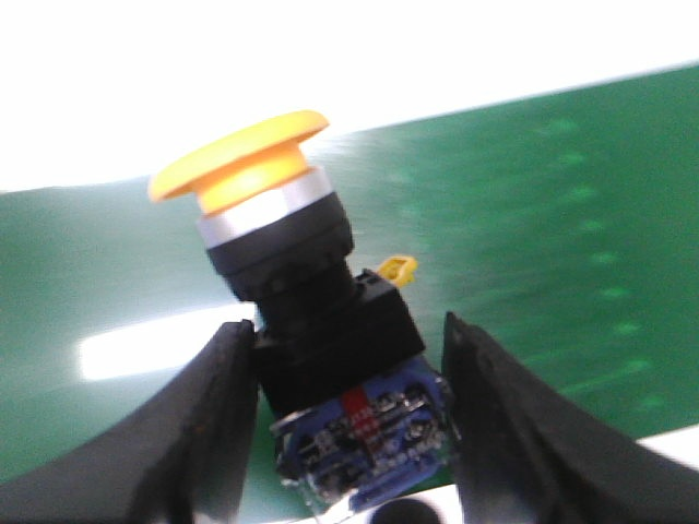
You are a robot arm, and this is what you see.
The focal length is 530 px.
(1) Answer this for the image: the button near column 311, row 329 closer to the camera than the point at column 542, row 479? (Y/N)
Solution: N
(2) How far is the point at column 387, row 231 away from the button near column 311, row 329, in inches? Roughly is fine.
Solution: 5 in
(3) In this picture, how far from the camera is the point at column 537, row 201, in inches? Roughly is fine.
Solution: 9 in
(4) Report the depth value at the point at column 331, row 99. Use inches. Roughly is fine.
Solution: 10 in
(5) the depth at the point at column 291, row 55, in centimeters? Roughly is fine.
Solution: 26 cm
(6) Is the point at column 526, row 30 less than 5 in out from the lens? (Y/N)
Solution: N
